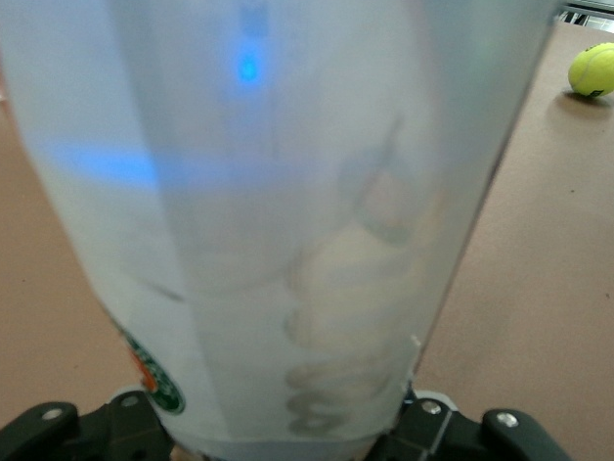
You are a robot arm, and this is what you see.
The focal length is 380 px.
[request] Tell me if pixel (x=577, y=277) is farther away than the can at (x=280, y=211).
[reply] Yes.
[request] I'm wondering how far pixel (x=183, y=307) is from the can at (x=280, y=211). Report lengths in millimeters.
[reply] 27 millimeters.
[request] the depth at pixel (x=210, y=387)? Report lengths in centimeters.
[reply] 7.9 centimeters.
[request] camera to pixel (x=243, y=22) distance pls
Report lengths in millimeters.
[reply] 48 millimeters.
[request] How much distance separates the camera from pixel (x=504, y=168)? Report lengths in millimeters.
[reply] 365 millimeters.
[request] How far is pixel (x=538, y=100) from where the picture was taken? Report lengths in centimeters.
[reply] 50.7 centimeters.
